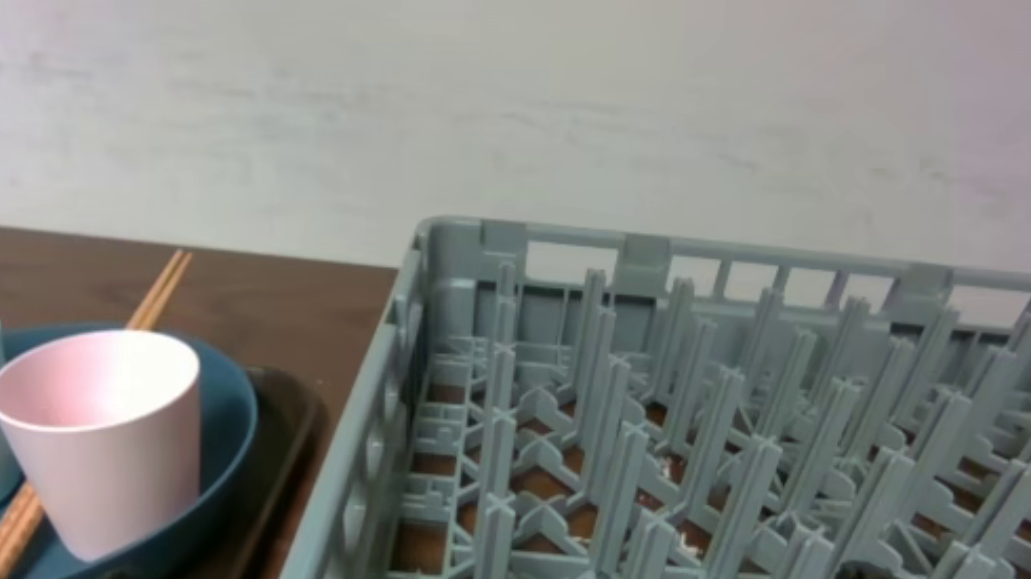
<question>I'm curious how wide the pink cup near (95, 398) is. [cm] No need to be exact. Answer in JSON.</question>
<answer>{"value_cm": 7}</answer>
